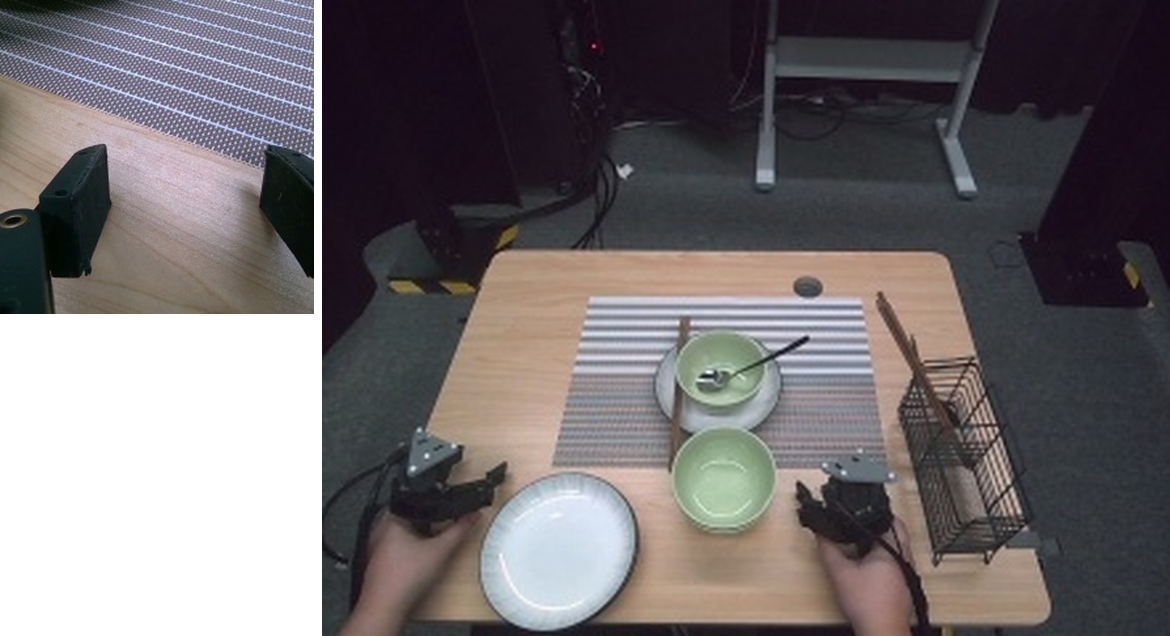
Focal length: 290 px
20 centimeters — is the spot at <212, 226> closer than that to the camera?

Yes

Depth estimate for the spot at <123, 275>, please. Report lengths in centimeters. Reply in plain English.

9 centimeters, roughly.

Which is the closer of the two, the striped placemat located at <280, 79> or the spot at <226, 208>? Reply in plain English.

The spot at <226, 208> is closer to the camera.

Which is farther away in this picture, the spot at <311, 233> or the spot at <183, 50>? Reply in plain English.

The spot at <183, 50> is deeper.

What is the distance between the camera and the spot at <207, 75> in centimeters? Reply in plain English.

Maybe 14 centimeters.

